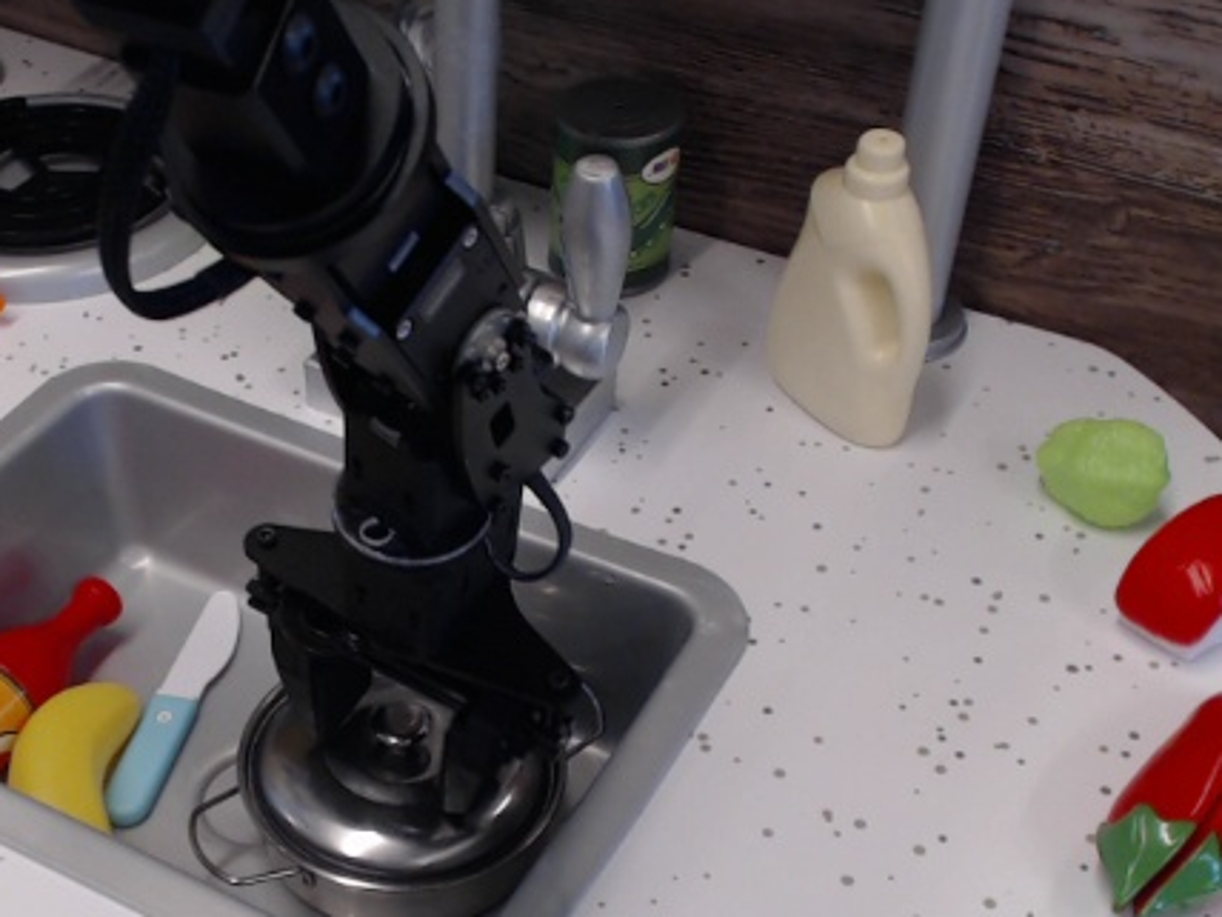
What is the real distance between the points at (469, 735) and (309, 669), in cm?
5.2
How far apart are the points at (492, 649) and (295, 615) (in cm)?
6.0
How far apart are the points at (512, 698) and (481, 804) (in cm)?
4.5
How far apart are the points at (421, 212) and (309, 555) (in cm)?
15.5
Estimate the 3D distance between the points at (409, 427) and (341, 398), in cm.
2.4
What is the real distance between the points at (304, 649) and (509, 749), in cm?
6.4
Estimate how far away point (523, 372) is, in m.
0.390
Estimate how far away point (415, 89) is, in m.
0.304
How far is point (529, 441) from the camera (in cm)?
41.4
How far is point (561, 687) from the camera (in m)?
0.456
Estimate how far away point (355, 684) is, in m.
0.529
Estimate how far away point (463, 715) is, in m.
0.471
